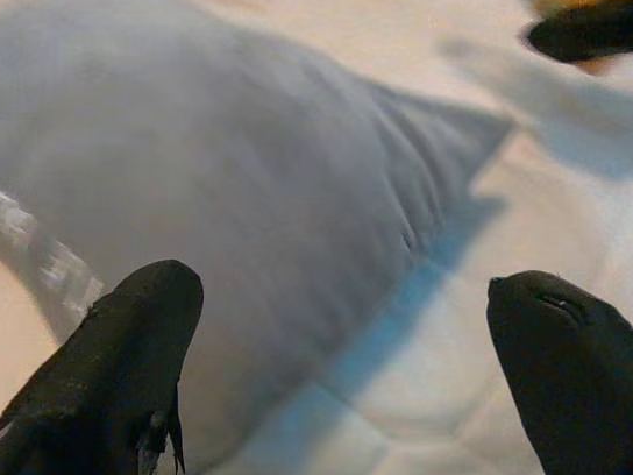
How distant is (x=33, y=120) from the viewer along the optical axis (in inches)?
9.56

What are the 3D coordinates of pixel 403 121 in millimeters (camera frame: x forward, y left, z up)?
(240, -43, 57)

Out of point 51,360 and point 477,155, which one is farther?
point 477,155

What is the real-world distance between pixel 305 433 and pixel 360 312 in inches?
3.80

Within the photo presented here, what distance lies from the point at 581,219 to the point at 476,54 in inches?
7.40

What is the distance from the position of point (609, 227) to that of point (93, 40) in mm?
329

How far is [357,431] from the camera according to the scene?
0.903 feet

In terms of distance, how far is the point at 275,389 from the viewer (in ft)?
0.681

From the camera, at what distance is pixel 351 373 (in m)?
0.283

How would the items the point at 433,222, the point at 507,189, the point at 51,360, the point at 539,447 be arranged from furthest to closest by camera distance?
1. the point at 507,189
2. the point at 433,222
3. the point at 539,447
4. the point at 51,360

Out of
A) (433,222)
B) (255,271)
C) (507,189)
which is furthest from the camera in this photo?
(507,189)

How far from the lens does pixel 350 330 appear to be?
0.225m

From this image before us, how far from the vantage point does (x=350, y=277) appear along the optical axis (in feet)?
0.716

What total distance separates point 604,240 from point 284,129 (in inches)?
8.79

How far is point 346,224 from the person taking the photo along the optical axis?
215 mm

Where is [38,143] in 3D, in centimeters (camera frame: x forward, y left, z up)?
(23.5, 13.9, 4.7)

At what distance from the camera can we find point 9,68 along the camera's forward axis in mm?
268

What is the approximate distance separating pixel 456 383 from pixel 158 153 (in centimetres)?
20.7

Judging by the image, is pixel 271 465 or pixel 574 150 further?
pixel 574 150

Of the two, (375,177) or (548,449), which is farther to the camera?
(375,177)

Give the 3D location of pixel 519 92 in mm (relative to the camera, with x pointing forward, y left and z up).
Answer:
(388, -162, 116)

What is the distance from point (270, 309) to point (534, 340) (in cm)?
13.0

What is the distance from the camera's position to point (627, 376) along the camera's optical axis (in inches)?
2.57
